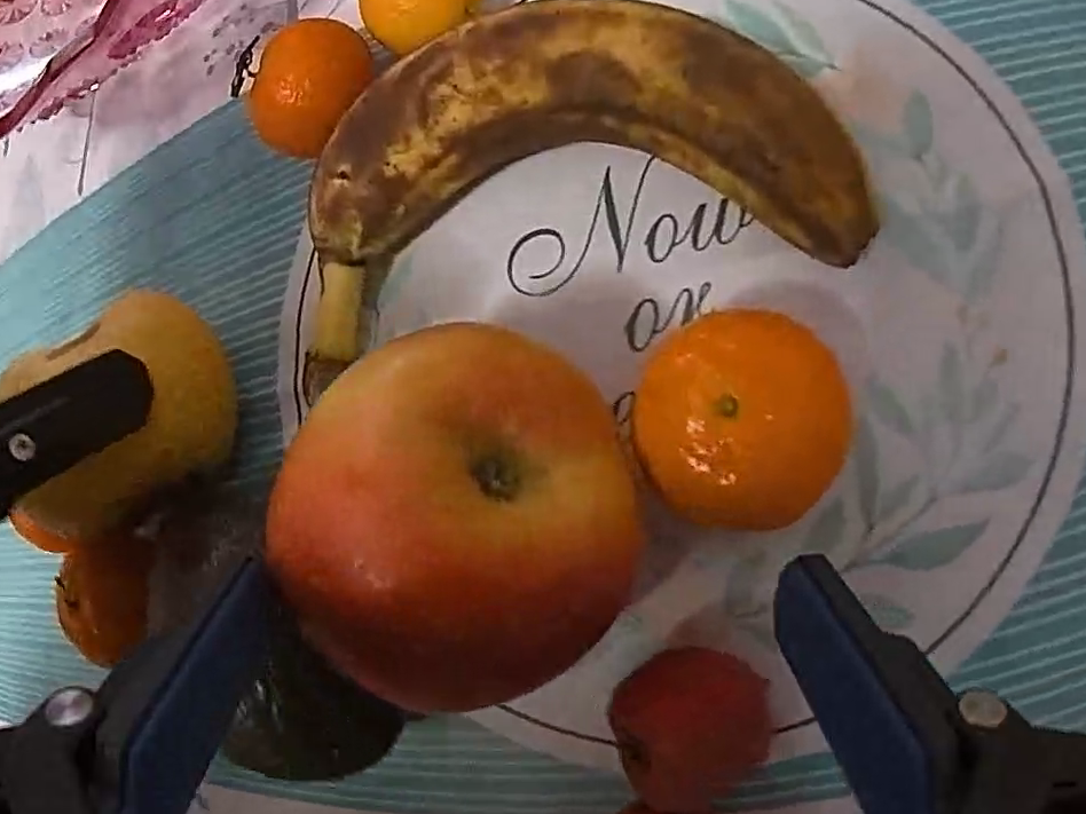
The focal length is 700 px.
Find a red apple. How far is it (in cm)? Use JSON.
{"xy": [454, 528], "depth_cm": 10.2}
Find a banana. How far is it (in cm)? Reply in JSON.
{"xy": [550, 73], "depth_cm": 13.9}
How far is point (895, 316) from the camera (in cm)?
13.1
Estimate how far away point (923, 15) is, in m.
0.134
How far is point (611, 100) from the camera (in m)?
0.136
